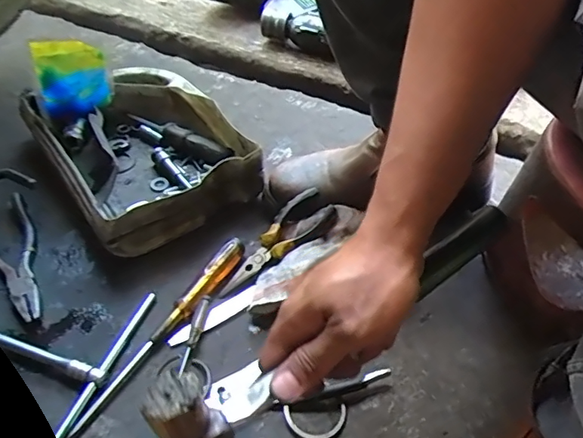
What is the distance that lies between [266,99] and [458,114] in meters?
0.527

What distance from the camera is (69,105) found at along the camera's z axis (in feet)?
2.196

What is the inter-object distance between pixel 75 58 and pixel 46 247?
0.244 metres

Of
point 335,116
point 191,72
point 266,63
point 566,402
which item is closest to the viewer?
point 566,402

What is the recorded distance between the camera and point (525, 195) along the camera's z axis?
0.493 m

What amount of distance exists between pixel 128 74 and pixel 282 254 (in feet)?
1.280

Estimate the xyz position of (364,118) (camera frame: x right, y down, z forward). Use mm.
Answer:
(111, -153, 753)

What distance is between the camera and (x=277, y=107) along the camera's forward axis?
2.588 feet

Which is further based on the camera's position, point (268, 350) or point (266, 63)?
point (266, 63)

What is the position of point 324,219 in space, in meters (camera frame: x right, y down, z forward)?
(0.037, 0.000, 0.561)

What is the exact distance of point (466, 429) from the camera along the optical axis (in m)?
0.451

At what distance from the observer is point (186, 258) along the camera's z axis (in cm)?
59.1

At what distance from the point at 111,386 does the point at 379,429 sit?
251mm

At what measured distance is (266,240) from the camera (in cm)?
55.2

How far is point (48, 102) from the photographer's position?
656mm

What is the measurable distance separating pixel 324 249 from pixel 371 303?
0.746 ft

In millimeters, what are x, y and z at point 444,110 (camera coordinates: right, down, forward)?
(94, -67, 303)

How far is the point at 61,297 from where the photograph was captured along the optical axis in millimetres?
538

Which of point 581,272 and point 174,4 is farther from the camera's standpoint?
point 174,4

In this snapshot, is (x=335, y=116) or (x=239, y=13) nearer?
(x=335, y=116)

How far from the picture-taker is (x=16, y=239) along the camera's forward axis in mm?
606

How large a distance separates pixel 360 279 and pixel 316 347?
0.050m

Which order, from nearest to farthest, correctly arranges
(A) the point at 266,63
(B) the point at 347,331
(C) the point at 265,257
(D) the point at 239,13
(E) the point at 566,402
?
(B) the point at 347,331, (E) the point at 566,402, (C) the point at 265,257, (A) the point at 266,63, (D) the point at 239,13
